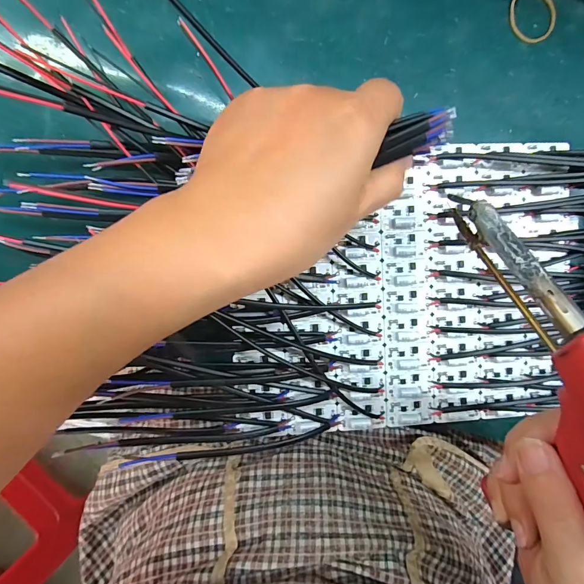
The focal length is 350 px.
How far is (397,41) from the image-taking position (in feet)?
0.743

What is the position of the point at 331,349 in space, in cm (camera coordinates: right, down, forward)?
(2.9, 3.9, 24.6)

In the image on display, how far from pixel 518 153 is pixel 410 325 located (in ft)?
0.471

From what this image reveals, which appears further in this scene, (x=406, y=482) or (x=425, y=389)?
(x=406, y=482)

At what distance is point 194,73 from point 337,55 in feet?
0.312

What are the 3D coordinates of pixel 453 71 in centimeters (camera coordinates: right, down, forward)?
(11.3, -15.4, 22.7)

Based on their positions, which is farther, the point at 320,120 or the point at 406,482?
the point at 406,482

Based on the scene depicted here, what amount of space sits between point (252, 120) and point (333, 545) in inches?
11.03

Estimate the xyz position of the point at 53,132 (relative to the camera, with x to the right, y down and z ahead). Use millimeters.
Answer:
(-150, -102, 235)

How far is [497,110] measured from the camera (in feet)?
0.752

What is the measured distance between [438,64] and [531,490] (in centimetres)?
26.0

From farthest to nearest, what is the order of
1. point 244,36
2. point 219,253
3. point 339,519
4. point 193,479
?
point 193,479 → point 339,519 → point 244,36 → point 219,253

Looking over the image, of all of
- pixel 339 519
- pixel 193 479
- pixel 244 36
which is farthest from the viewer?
pixel 193 479

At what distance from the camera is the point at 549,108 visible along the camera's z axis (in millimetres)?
230

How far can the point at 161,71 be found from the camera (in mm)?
228

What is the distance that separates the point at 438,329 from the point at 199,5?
0.270 metres

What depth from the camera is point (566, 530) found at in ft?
0.486

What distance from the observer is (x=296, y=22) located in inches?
8.84

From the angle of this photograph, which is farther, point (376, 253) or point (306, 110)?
point (376, 253)

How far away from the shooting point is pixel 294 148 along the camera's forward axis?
0.454 ft

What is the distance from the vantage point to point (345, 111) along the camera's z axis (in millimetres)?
140

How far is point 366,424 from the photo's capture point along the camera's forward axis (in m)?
0.244

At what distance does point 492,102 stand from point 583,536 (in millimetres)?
254
